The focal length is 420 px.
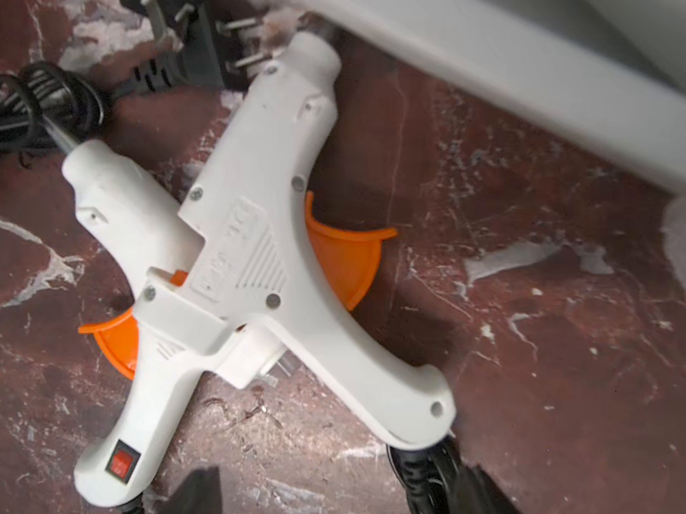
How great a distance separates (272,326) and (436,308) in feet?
0.207

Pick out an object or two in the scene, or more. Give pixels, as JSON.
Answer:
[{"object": "tub", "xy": [526, 72]}]

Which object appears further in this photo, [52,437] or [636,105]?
[52,437]

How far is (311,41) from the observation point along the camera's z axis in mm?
140

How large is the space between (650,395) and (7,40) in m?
0.285

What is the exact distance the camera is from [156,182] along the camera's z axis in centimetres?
16.1

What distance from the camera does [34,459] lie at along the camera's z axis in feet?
0.664

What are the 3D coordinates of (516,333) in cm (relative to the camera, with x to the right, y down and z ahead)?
(6.4, 2.6, 16.0)

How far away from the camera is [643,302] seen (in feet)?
0.497

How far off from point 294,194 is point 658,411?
14.8 centimetres

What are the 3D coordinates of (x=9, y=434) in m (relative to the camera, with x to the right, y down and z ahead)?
(-0.161, 0.080, 0.202)

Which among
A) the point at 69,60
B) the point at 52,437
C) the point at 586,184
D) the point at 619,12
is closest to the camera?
the point at 619,12

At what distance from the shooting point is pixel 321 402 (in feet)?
0.577

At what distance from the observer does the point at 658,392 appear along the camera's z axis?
155 mm

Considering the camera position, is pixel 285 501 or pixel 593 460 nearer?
pixel 593 460

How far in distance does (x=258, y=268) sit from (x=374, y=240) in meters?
0.041

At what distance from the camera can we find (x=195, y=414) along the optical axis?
18.6 centimetres

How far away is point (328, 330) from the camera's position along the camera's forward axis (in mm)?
137
